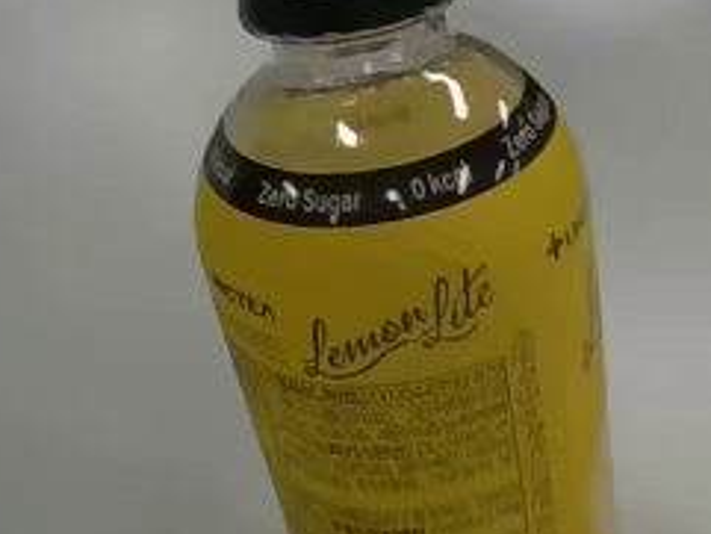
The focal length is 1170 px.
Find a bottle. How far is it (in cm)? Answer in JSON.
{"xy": [399, 264], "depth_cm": 15.9}
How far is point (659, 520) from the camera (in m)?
0.324
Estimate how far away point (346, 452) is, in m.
0.179
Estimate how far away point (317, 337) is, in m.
0.166
